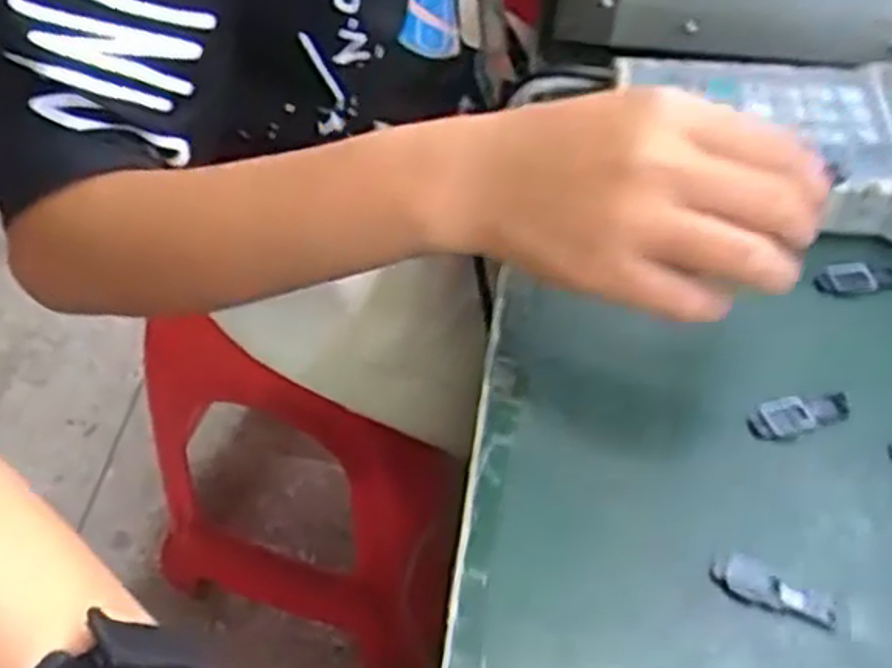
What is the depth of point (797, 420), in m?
0.38
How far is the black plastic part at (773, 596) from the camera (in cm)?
32.9
